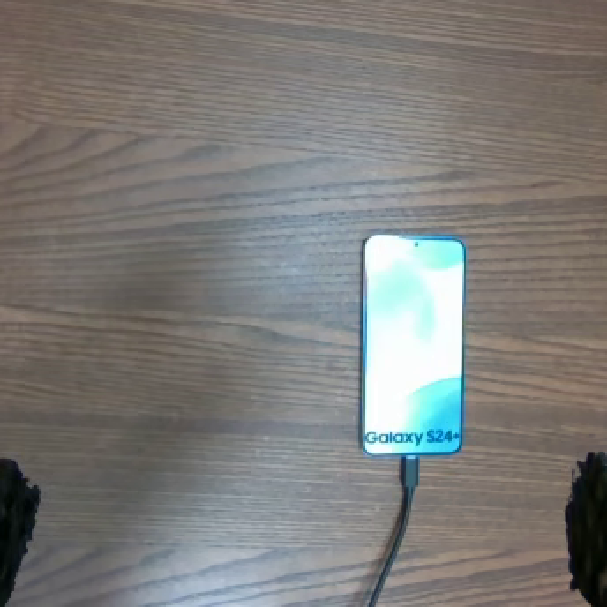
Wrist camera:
Query: Looking at this frame, how far are the fingertips from the phone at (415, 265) in cm? No need to be exact.
Result: 33cm.
